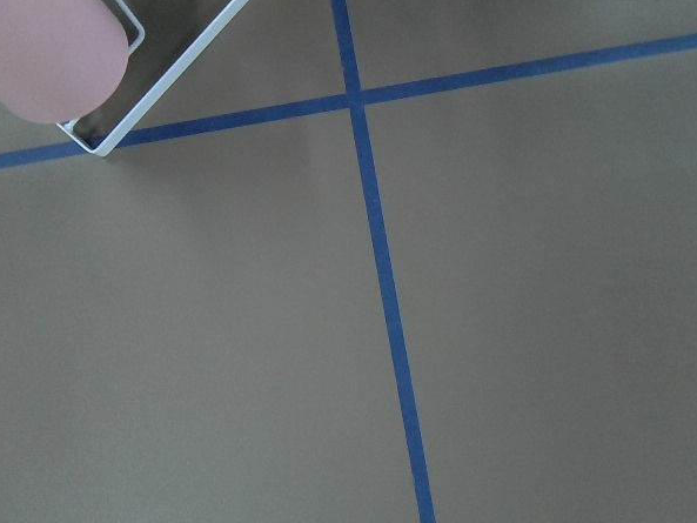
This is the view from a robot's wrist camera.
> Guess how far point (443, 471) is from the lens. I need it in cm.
35.5
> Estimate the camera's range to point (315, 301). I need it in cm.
35.7
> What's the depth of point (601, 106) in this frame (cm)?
35.4
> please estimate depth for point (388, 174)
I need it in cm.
35.7
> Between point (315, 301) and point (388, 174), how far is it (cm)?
9.6
